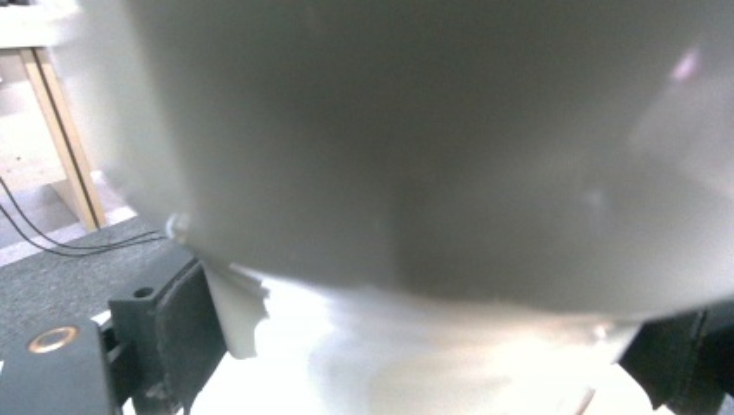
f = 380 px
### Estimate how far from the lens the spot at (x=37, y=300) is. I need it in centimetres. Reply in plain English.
The z-distance from the camera to the spot at (x=37, y=300) is 118.5 centimetres.

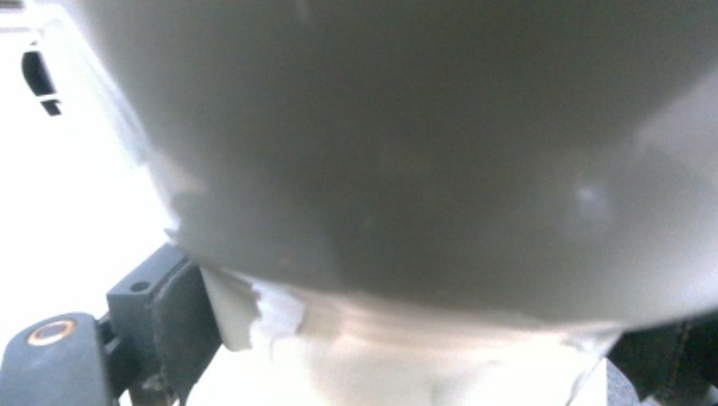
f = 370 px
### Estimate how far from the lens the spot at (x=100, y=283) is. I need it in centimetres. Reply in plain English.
The z-distance from the camera to the spot at (x=100, y=283) is 35.4 centimetres.

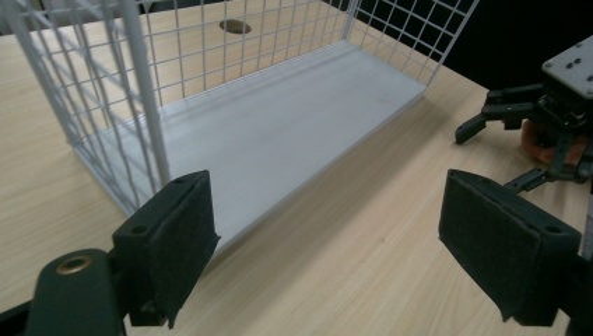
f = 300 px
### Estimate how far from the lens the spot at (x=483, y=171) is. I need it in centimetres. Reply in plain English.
The z-distance from the camera to the spot at (x=483, y=171) is 35.2 centimetres.

